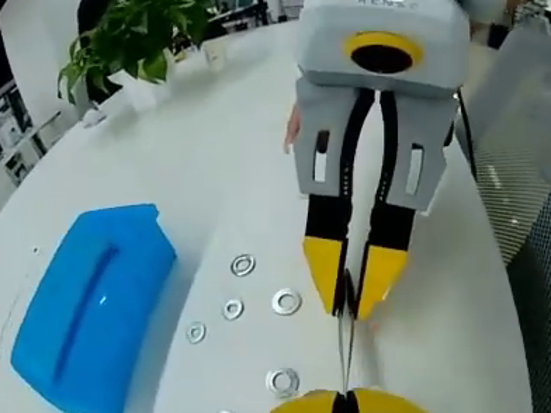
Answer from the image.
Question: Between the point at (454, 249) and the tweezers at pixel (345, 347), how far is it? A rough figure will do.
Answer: The distance is about 4 inches.

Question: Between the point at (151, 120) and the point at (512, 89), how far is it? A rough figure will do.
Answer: The distance is about 25 inches.

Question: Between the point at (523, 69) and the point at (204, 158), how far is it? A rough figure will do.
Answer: The distance is about 15 inches.

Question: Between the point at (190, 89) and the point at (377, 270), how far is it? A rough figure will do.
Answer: The distance is about 27 inches.

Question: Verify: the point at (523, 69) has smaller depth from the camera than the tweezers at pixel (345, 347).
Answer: no

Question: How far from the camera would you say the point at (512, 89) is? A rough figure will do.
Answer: The camera is 9 inches from the point at (512, 89).

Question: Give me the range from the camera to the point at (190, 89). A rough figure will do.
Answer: Close to 27 inches.

